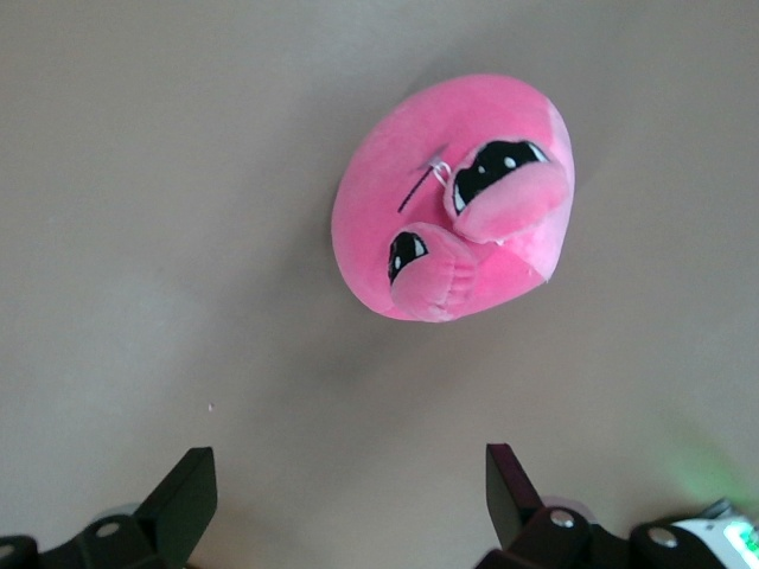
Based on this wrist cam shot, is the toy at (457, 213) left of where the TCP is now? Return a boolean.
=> False
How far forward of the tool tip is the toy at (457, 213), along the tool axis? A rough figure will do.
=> Approx. 8 centimetres.
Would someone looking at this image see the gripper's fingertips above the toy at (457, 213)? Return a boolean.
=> False.
